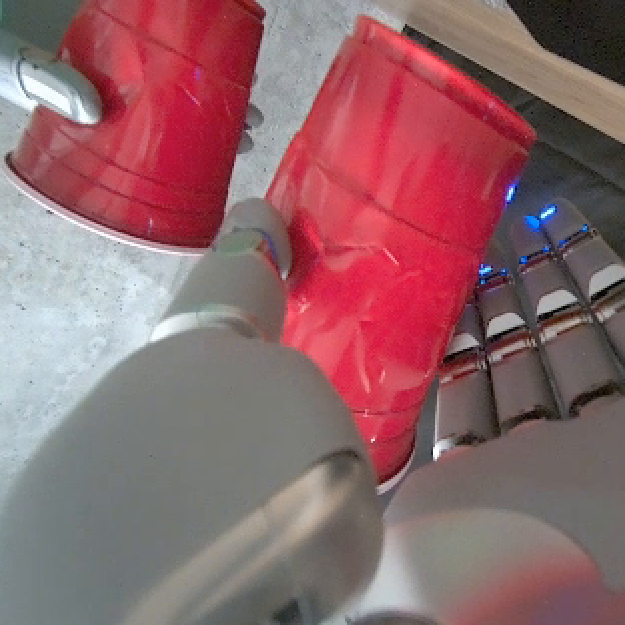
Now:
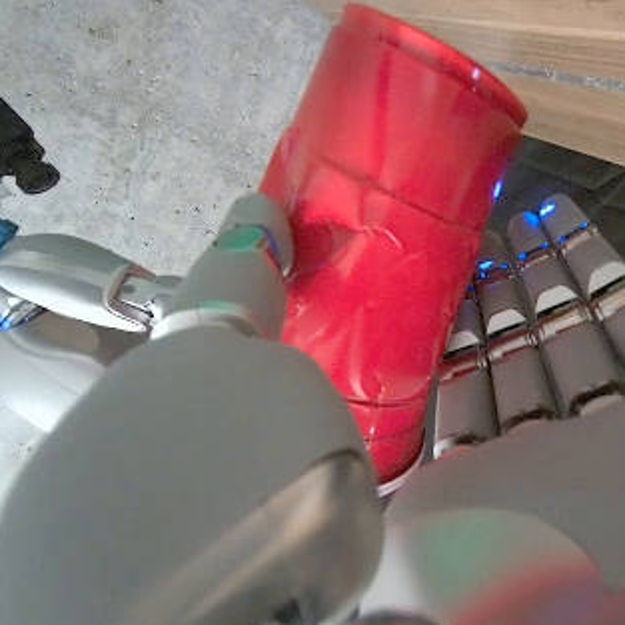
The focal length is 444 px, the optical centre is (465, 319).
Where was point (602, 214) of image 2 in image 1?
hidden
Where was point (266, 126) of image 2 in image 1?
out of view
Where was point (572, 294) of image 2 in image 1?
on the gripper
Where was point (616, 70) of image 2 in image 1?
out of view
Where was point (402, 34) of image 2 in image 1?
moved
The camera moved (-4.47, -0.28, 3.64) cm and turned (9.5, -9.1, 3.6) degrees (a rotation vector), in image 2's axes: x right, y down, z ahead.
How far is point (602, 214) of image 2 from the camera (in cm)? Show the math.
In image 1: hidden, so can't triangulate
Estimated depth ≈ 72.5 cm
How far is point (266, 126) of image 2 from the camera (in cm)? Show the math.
In image 1: out of view, so can't triangulate
Estimated depth ≈ 79.7 cm
